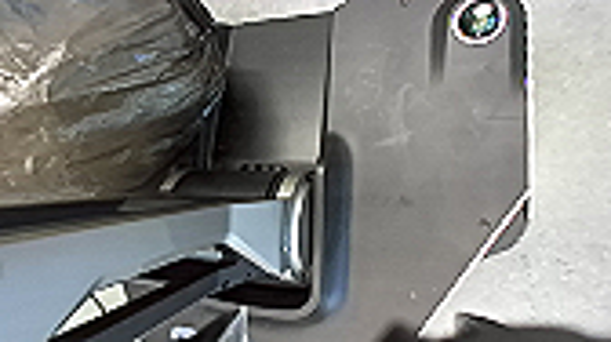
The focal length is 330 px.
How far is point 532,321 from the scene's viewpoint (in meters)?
0.59

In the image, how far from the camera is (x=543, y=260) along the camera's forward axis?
586mm

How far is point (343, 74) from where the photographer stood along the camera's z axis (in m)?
0.43

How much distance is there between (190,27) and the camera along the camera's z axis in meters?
0.34

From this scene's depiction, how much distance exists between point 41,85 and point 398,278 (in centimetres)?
38.7

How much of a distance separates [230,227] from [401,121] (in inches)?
9.55

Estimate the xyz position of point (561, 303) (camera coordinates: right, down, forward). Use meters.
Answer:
(0.453, 0.235, 0.578)

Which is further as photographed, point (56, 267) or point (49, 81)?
point (49, 81)

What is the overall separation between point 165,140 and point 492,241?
38.0 cm

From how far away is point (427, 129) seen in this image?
1.252 ft

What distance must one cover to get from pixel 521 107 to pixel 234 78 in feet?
1.28

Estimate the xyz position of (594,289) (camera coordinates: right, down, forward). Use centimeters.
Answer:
(49.9, 20.5, 56.5)

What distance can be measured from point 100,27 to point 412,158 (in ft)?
1.10

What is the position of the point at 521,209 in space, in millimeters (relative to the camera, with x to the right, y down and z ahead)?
(230, 41, 348)

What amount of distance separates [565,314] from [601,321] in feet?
0.17

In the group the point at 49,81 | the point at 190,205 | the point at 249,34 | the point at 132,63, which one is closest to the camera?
the point at 190,205

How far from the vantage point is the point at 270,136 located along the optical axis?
0.47m

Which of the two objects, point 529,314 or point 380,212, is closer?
point 380,212

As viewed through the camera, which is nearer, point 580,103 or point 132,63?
point 132,63

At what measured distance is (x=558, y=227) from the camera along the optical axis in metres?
0.58

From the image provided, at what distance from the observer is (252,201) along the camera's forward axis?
11.83 inches

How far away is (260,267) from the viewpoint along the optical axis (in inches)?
11.96

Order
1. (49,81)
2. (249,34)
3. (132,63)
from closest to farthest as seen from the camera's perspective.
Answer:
1. (49,81)
2. (132,63)
3. (249,34)
